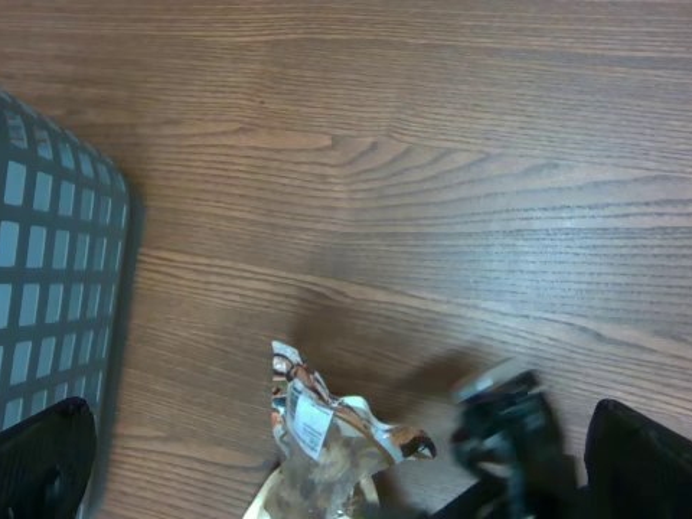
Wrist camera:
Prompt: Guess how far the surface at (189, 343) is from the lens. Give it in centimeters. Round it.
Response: 42 centimeters or so.

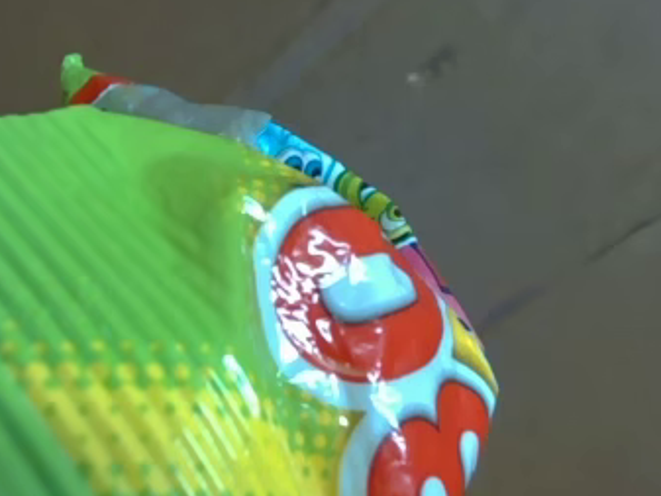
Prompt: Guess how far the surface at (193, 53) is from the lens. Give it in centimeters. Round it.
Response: 27 centimeters or so.

